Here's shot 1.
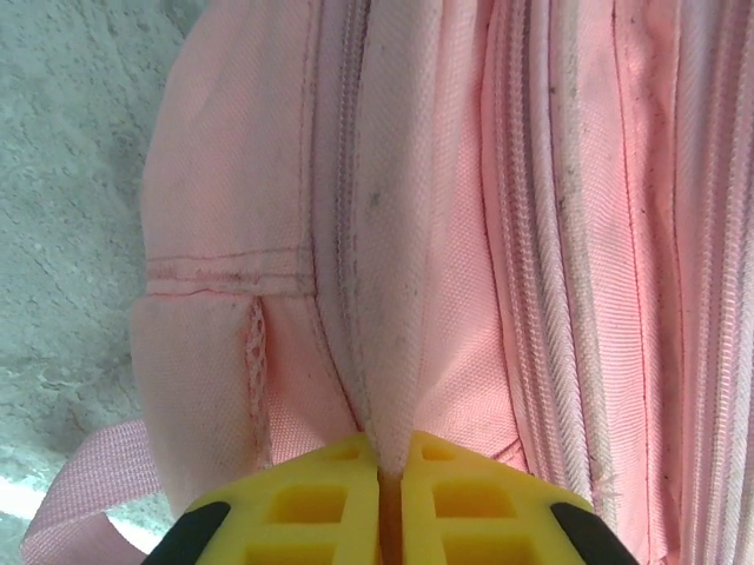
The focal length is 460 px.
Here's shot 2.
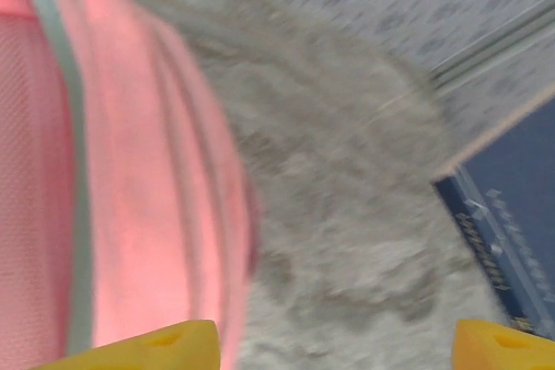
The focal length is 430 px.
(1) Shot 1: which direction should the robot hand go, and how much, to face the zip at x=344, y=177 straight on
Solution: left by 8 millimetres and up by 54 millimetres
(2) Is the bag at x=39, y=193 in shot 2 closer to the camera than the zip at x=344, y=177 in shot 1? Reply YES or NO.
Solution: NO
